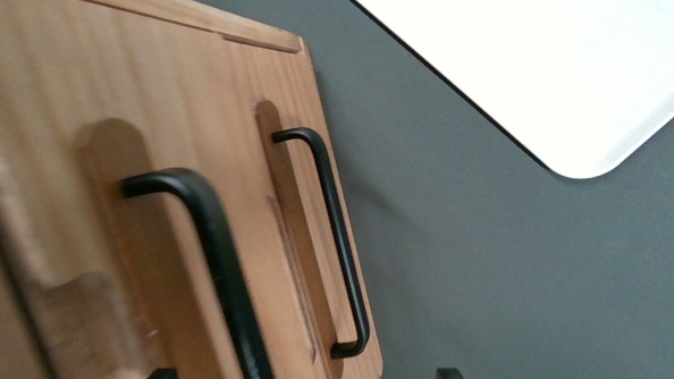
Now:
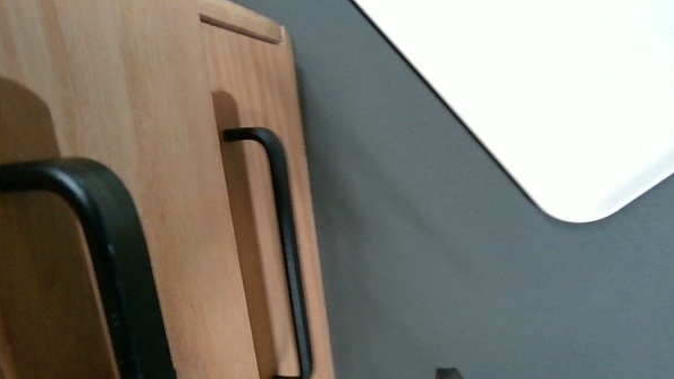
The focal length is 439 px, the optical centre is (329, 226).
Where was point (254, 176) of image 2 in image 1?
[298, 170]
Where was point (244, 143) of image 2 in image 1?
[288, 143]
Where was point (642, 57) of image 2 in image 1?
[626, 23]
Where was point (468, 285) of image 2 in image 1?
[493, 248]
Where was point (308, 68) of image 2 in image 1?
[326, 71]
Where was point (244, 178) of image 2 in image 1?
[291, 173]
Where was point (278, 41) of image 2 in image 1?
[298, 50]
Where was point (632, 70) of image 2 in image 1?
[619, 36]
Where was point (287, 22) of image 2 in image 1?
[303, 32]
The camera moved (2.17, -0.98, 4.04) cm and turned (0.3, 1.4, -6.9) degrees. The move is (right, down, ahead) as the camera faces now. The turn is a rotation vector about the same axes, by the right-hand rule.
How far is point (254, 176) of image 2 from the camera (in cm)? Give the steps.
Match in image 1: (298, 170)
Lens distortion: small
With the camera's turn undone = (298, 170) rotated by (-0.3, -1.4, 6.9) degrees = (294, 168)
Disparity in x = 294 - 254 = 40 px
Pixels from centre = 294 - 329 = -35 px
Depth = (focal length * move right - pixels from centre * move ahead) / disparity = (439 * 2.17 - (-35) * 4.04) / 40 = (952.63 - (-141.4)) / 40 = 1094.03 / 40 = 27.4 cm
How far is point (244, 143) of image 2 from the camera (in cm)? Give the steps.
Match in image 1: (288, 143)
Lens distortion: small
With the camera's turn undone = (288, 143) rotated by (-0.3, -1.4, 6.9) degrees = (287, 140)
Disparity in x = 287 - 244 = 43 px
Pixels from centre = 287 - 329 = -42 px
Depth = (focal length * move right - pixels from centre * move ahead) / disparity = (439 * 2.17 - (-42) * 4.04) / 43 = (952.63 - (-169.68)) / 43 = 1122.31 / 43 = 26.1 cm
